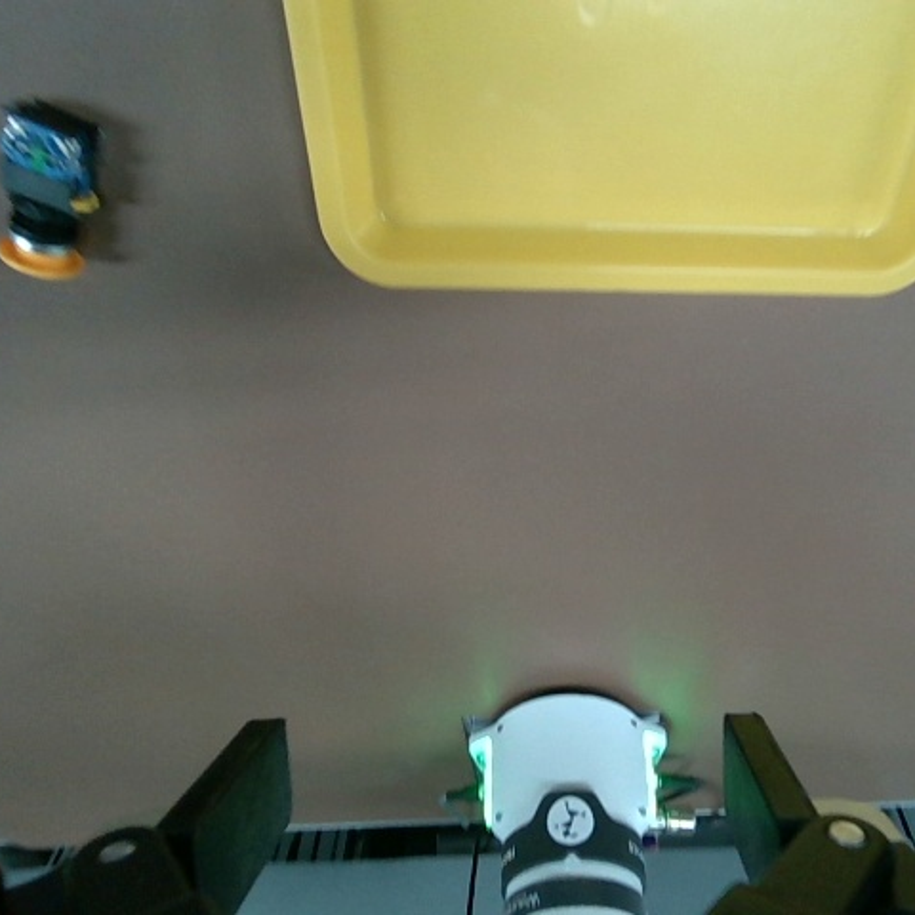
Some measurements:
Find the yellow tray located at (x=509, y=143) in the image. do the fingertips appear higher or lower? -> In the image, the fingertips appear lower than the yellow tray located at (x=509, y=143).
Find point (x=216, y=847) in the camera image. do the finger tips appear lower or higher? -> In the camera image, the finger tips appear higher than point (x=216, y=847).
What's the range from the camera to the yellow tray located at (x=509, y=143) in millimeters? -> It's about 377 millimeters away.
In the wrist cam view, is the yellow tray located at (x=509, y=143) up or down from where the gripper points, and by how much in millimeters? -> Moving 196 millimeters up aligns it.
